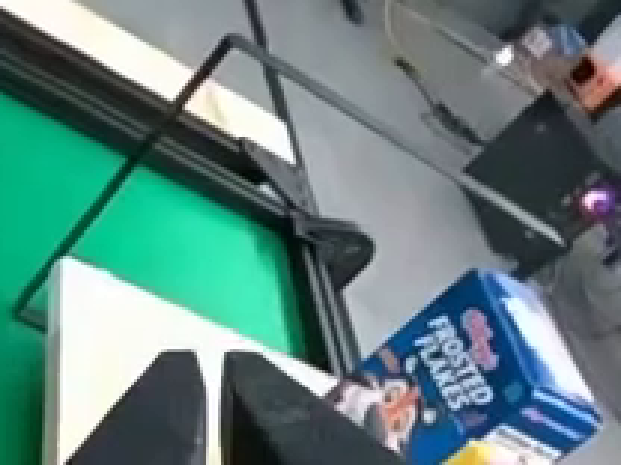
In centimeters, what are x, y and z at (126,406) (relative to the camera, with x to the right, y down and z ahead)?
(-1.7, 1.6, 8.6)

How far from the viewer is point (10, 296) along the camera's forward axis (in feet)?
1.556

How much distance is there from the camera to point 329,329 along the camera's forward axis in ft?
2.110

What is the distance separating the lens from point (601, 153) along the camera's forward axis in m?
3.809

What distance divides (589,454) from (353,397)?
2627 mm

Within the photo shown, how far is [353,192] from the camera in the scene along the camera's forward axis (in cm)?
321.7

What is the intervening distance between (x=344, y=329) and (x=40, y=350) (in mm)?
249

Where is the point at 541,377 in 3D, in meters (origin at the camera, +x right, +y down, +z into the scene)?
(0.086, 0.056, 0.392)

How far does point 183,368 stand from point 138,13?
3.063 metres

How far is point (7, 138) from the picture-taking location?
57.5cm

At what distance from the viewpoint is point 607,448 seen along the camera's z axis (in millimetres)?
3002

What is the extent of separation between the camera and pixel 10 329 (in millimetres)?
456

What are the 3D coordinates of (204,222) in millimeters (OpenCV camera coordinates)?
(-76, -7, 663)

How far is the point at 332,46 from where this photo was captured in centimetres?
419.2

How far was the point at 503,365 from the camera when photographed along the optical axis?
0.399m
